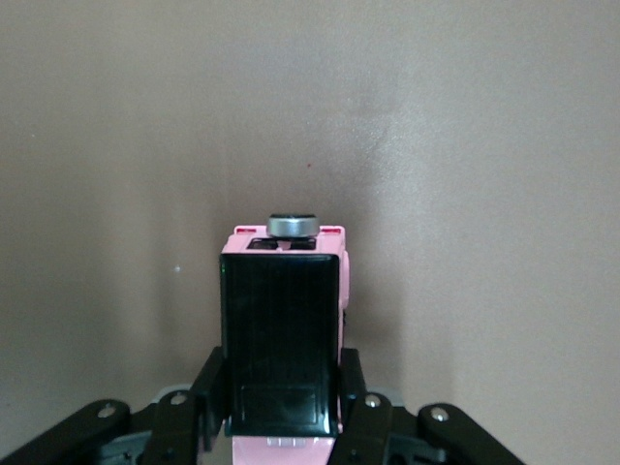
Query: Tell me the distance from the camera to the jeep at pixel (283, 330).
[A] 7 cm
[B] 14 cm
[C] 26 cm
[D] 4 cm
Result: B
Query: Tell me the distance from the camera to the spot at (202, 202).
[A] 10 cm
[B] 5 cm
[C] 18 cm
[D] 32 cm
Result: C
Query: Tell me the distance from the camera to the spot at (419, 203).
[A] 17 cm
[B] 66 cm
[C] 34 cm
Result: A
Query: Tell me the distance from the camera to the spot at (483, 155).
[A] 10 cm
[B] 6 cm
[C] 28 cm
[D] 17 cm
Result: D
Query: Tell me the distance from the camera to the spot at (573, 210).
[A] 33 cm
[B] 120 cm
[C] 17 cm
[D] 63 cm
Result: C
